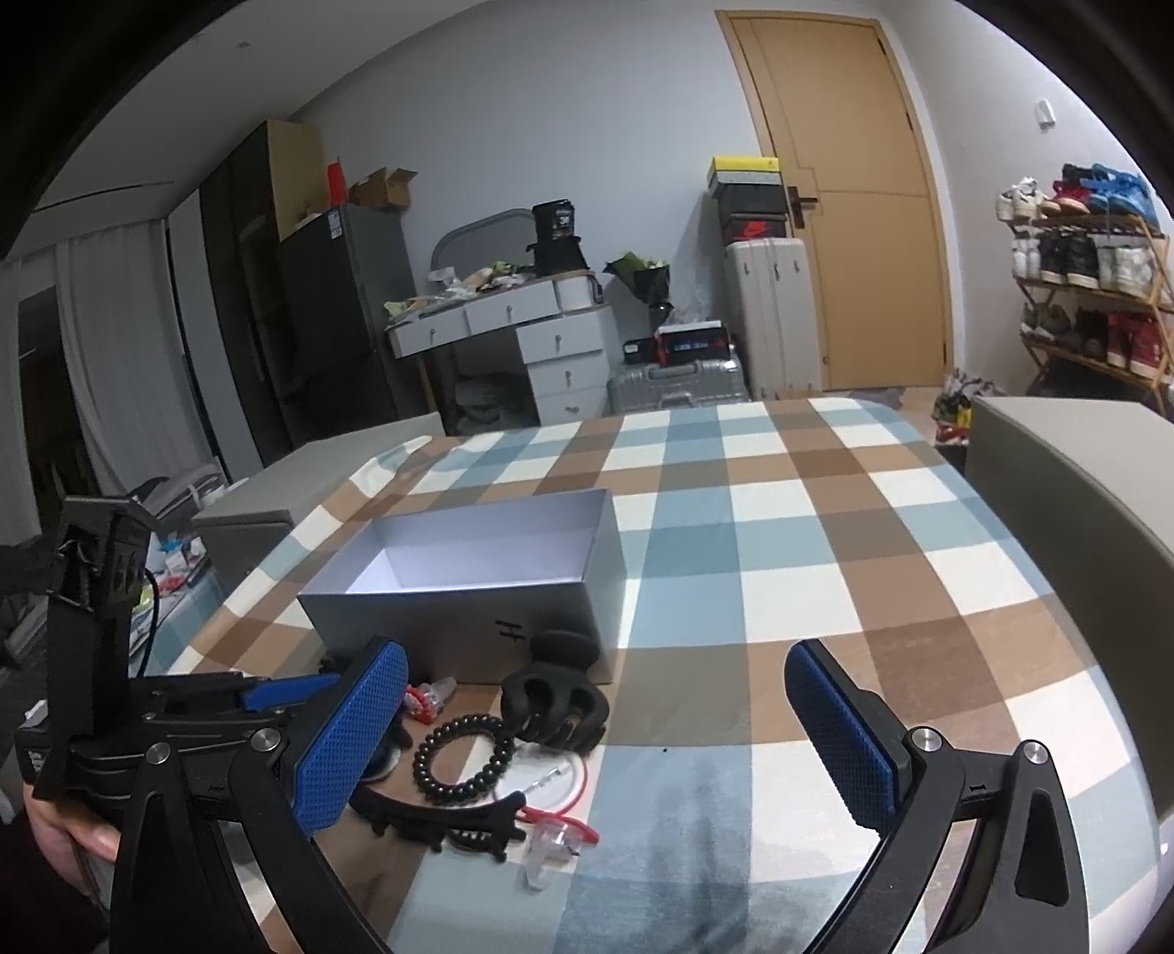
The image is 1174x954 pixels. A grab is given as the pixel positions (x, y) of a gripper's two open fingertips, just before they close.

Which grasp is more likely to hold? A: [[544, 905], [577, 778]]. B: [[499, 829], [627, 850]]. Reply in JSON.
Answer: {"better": "A", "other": "blocked"}

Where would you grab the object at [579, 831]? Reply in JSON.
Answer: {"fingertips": [[550, 880], [570, 800]]}

